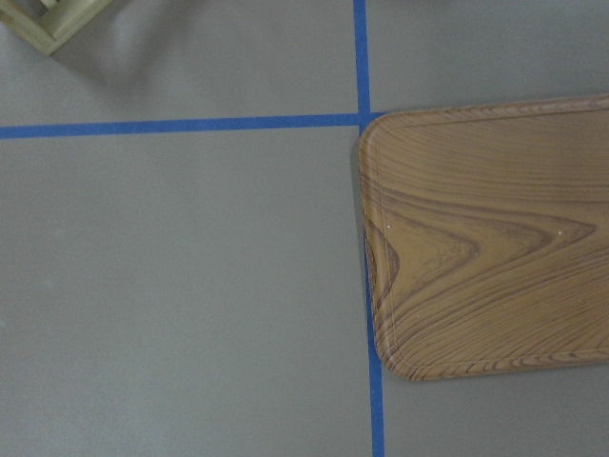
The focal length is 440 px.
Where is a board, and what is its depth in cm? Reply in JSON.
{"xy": [485, 199], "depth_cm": 35.0}
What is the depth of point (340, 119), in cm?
36.1
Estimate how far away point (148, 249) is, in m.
0.36
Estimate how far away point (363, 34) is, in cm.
36.1
